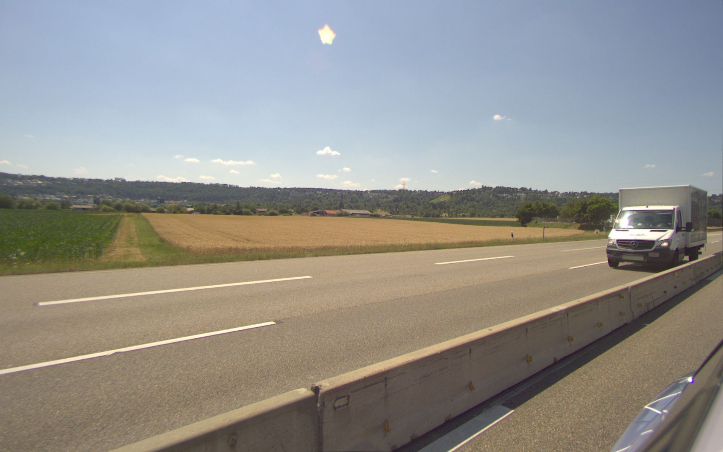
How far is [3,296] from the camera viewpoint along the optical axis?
741cm

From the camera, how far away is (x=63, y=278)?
9842 millimetres

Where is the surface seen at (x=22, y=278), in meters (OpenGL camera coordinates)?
(-8.66, -1.42, -9.67)

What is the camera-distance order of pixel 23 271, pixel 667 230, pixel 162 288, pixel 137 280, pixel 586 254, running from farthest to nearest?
pixel 586 254
pixel 667 230
pixel 23 271
pixel 137 280
pixel 162 288

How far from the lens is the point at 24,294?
7679 mm

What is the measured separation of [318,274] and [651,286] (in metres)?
7.75

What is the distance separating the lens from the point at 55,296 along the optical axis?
742 centimetres

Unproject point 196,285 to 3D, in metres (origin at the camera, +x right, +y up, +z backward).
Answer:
(-3.78, -1.45, -8.83)

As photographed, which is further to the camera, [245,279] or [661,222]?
[661,222]

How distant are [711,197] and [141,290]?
70.3ft

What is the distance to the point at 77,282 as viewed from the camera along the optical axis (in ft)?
30.0

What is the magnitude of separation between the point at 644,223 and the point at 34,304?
58.5ft

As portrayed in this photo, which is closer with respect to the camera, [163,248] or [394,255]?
[394,255]

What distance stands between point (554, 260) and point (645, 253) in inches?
132

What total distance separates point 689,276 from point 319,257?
38.7 feet

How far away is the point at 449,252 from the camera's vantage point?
63.8ft

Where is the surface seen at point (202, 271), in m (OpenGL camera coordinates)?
(-4.65, -1.45, -11.25)

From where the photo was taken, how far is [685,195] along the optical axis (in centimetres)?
1384

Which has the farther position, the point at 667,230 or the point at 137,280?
the point at 667,230

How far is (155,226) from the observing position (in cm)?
5897

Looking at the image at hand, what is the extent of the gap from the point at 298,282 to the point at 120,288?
398 centimetres

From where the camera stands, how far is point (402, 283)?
953 cm

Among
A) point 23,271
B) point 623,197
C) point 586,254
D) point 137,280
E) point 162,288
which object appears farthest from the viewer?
point 586,254
